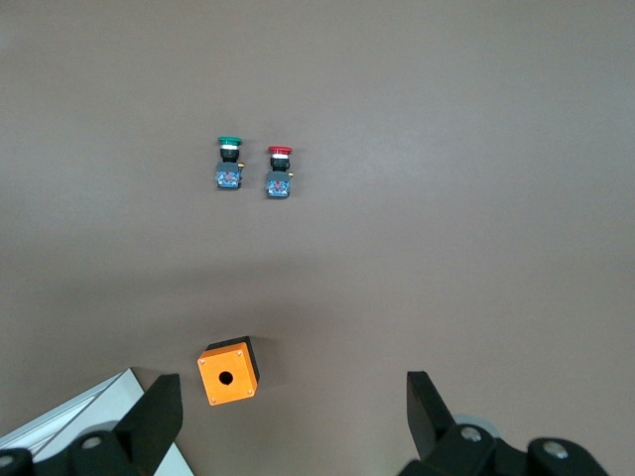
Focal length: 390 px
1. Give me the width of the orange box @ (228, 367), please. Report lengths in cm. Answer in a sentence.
The real width of the orange box @ (228, 367) is roughly 8.1 cm.
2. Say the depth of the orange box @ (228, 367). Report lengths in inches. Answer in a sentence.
The z-distance from the camera to the orange box @ (228, 367) is 23.3 in.
